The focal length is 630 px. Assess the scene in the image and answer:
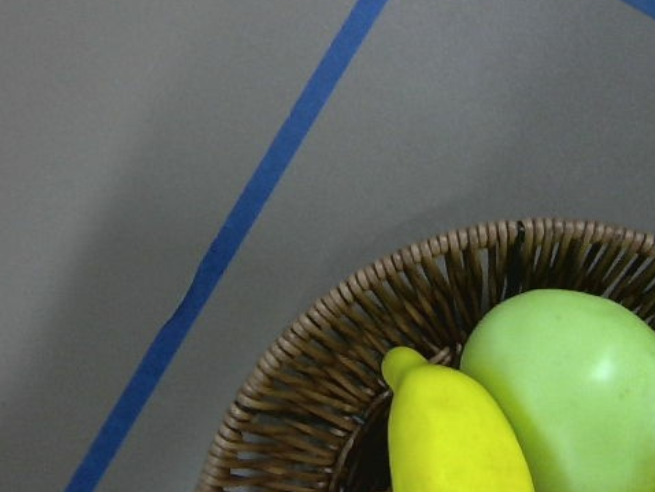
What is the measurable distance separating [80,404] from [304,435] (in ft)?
0.314

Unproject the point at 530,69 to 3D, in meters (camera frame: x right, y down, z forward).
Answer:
(0.079, -0.069, 0.242)

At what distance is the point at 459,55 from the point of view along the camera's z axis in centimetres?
24.4

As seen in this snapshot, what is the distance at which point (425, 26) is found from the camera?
0.804ft

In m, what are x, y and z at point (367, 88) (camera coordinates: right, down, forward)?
(0.016, -0.062, 0.247)

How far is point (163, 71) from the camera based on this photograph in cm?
25.4

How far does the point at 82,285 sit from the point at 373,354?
0.396 ft

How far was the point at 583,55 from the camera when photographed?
0.240 m

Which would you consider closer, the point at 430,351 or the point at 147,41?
the point at 430,351

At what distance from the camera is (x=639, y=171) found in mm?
239

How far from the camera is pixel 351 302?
210 millimetres

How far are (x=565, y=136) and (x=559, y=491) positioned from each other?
134mm

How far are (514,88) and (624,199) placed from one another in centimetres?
6.1

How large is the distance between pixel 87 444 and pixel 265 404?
9.2 cm

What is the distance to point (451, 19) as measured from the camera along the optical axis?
9.61 inches

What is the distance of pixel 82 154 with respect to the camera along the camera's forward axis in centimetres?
25.7

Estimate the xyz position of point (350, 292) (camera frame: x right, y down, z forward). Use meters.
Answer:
(0.008, 0.015, 0.208)

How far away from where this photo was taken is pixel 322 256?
9.86 inches

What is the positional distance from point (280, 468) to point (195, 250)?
0.090 m

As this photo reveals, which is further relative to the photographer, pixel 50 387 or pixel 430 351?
pixel 50 387
